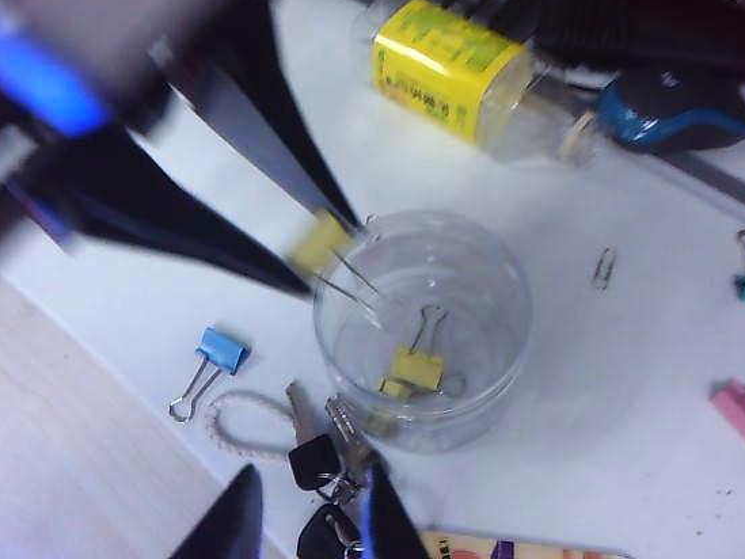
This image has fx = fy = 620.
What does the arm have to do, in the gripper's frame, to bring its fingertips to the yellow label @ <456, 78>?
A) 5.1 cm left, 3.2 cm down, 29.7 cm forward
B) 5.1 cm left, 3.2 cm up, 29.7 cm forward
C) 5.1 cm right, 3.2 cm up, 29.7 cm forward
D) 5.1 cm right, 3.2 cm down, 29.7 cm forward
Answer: D)
